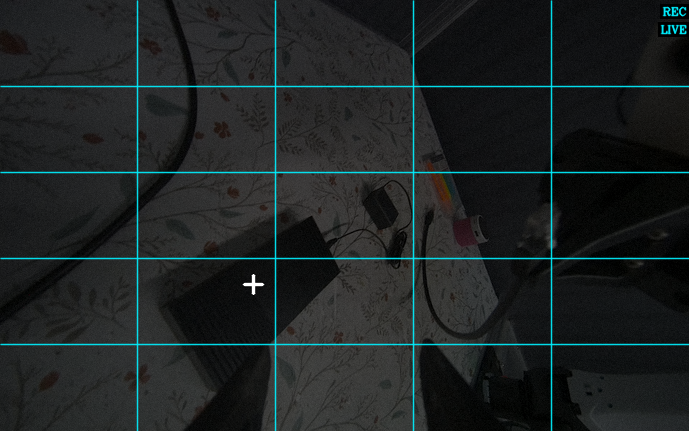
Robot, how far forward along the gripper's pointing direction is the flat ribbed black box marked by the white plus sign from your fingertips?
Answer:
9.0 centimeters
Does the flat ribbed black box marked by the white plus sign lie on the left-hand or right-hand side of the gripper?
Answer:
left
